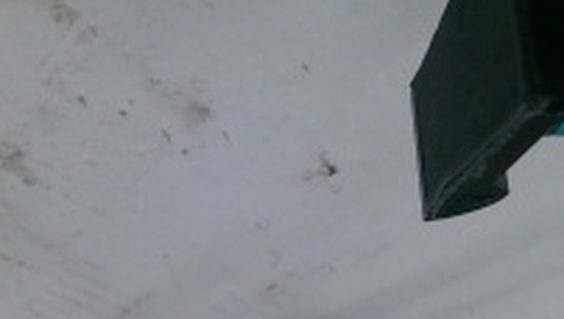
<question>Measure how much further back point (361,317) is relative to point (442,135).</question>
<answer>roughly 193 millimetres</answer>
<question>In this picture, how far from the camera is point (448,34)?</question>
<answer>roughly 92 millimetres</answer>
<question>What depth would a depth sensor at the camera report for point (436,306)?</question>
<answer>roughly 276 millimetres</answer>
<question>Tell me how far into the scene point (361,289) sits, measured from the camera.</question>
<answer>roughly 269 millimetres</answer>
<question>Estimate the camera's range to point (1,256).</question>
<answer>roughly 264 millimetres</answer>
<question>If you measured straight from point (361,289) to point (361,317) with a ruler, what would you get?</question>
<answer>roughly 24 millimetres</answer>
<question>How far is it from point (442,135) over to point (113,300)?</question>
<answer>roughly 231 millimetres</answer>
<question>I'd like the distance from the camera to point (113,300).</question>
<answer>roughly 285 millimetres</answer>
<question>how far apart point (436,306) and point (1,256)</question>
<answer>roughly 198 millimetres</answer>
